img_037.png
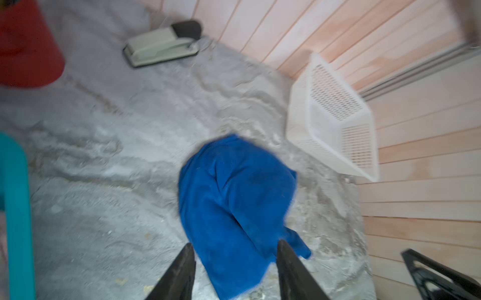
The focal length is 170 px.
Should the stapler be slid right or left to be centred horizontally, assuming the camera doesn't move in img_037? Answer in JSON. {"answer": "right"}
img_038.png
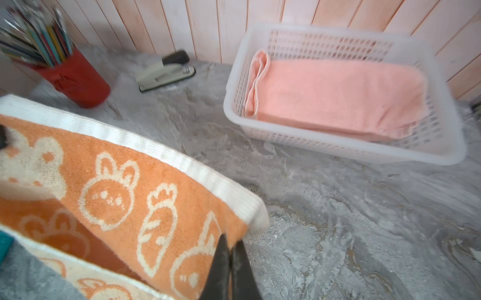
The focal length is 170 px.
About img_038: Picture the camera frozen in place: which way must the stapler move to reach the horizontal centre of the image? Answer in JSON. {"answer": "right"}
